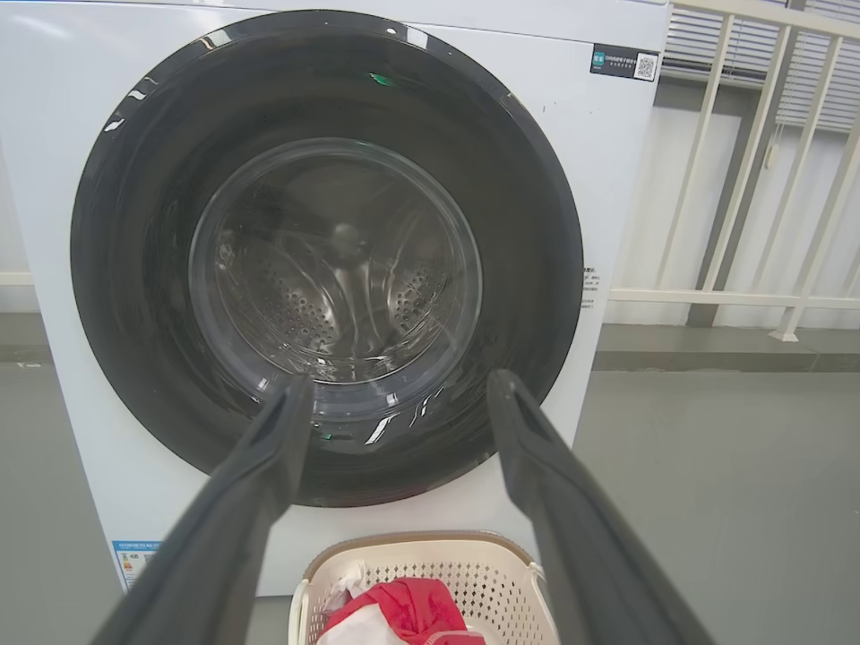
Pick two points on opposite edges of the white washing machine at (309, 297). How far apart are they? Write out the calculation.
Physical size ≈ 59.6 cm
Endpoints: (38, 297), (605, 297)
Size in pixels = 605 − 38 = 567 px
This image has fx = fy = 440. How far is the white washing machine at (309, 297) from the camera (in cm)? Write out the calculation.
Depth = focal length × physical size ÷ size in pixels = 440 × 59.6 ÷ 567 = 46.3 cm
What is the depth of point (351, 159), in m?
0.439
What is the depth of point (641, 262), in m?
1.457
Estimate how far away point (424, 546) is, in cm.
60.1
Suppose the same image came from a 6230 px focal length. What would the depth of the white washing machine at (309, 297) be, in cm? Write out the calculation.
Depth = focal length × physical size ÷ size in pixels = 6230 × 59.6 ÷ 567 = 654.9 cm
